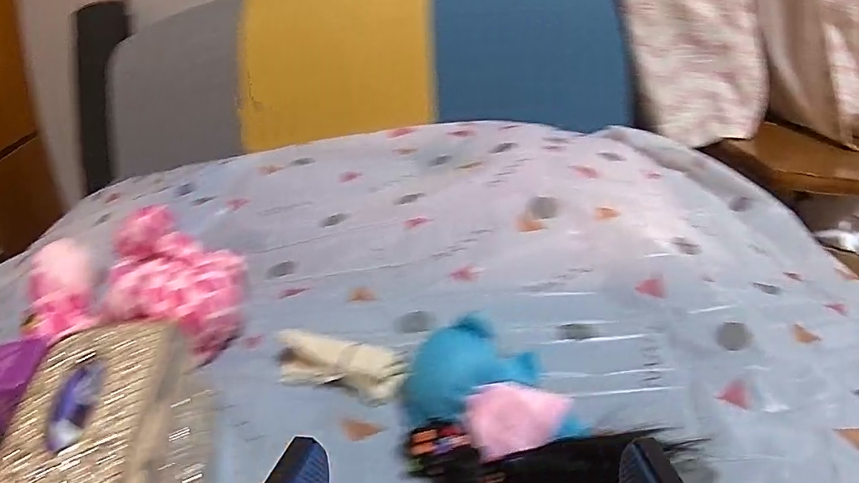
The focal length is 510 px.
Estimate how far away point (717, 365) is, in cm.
38.3
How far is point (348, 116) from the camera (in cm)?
89.0
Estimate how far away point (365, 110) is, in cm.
88.6
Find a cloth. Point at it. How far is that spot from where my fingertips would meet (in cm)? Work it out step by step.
Where the fingertips would meet: at (476, 447), depth ≈ 12.9 cm
Cloth: at (509, 416), depth ≈ 32.3 cm
Forward = object depth - fingertip depth = 32.3 - 12.9 = 19.4 cm
Right of the fingertips ≈ 2.3 cm
Down from the fingertips ≈ 3.5 cm
Distance = √(forward² + right² + down²) = √(19.4² + 2.3² + 3.5²) = 19.8 cm
